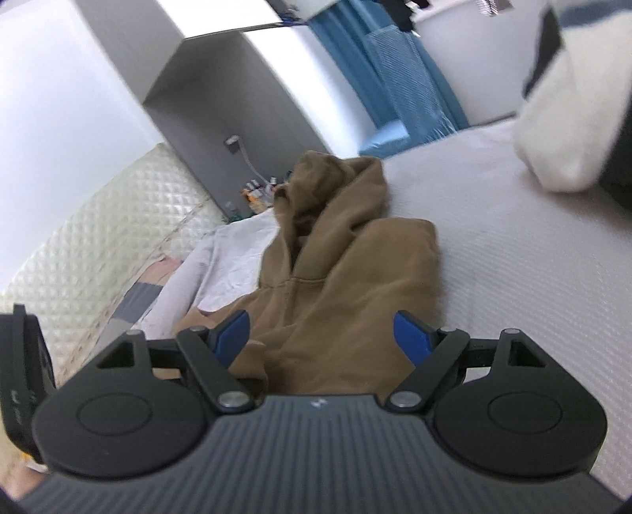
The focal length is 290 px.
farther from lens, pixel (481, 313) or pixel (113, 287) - Pixel (113, 287)
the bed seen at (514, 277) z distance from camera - 25.0 cm
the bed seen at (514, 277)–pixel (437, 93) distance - 188.0 cm
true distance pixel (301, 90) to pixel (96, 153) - 110.4 cm
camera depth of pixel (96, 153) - 104.9 cm
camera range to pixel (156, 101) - 122.8 cm
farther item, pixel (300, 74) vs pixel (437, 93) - Pixel (437, 93)
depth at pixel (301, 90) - 140.4 cm
